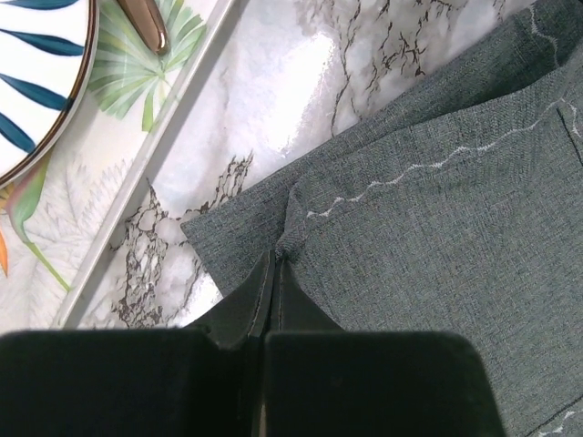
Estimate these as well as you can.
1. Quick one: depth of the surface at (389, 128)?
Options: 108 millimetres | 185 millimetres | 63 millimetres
185 millimetres
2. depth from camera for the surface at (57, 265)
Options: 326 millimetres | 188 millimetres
188 millimetres
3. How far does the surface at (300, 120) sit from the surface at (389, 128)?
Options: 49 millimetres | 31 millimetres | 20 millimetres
49 millimetres
